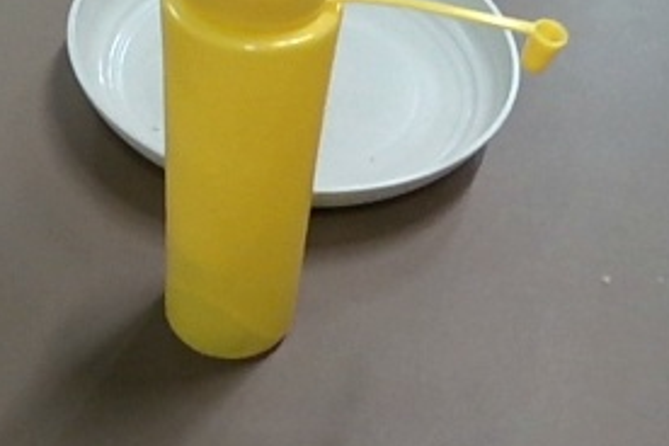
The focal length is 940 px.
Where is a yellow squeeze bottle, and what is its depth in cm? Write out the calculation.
Position in the image: (253, 10)
Endpoints: (166, 81), (328, 81)
Size in the image = 328 − 166 = 162 px
True size ≈ 4.2 cm
Depth = focal length × true size / size in the image = 940 × 4.2 / 162 = 24.4 cm
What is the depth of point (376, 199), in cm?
38.8
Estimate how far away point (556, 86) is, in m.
0.451
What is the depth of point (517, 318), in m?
0.359
